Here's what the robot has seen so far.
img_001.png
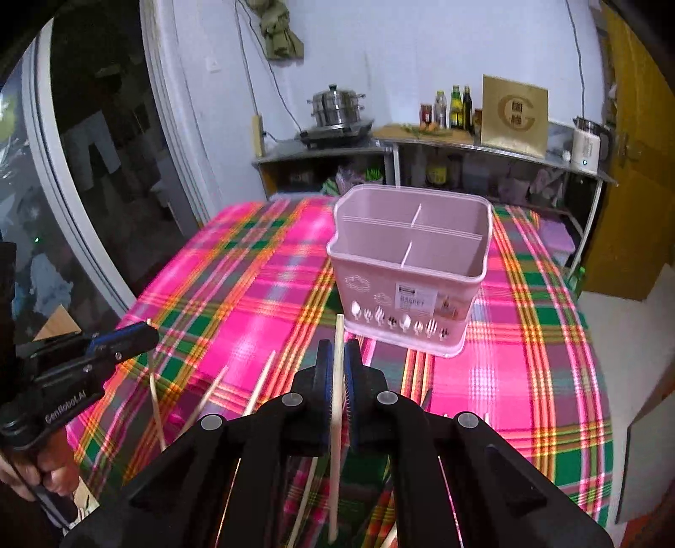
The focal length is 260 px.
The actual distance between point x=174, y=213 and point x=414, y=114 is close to 2.03 m.
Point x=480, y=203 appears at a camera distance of 0.22 m.
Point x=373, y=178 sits 1.12 m from the camera.
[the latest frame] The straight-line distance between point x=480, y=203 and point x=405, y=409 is 0.23 m.
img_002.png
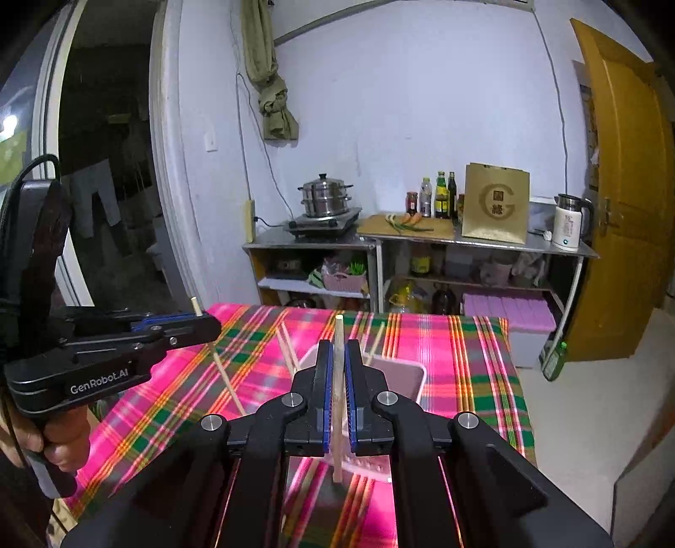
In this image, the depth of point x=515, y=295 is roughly 1.23 m.
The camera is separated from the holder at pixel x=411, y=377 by 0.28 m.
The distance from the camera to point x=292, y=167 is 1.58 m.
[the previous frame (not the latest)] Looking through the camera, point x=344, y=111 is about 1.07 m away.
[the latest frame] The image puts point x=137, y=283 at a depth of 2.59 m.
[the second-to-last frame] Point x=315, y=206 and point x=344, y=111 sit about 0.83 m from each other.
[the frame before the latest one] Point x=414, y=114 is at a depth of 1.19 m.
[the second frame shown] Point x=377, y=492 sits 0.25 m from the camera.
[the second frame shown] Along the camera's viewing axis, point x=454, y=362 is 0.44 m out.
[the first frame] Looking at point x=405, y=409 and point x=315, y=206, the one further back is point x=315, y=206.
